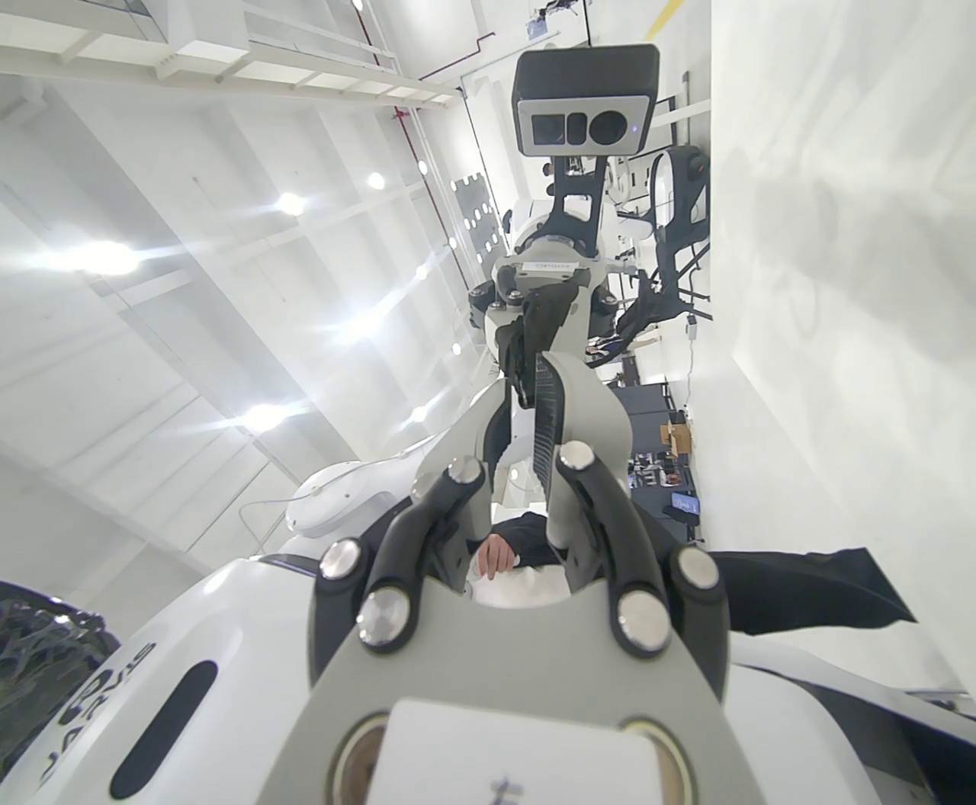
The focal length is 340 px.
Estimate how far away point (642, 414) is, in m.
4.054
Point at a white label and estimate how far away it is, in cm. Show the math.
Position in the image: (442, 753)
Endpoints: (380, 752), (654, 752)
Size in the image = 654 - 380 = 274 px
Real size: about 3.7 cm
Distance = focal length * real size / size in the image = 340 * 3.7 / 274 = 4.6 cm
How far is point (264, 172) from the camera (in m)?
3.996
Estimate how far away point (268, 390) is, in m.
3.967
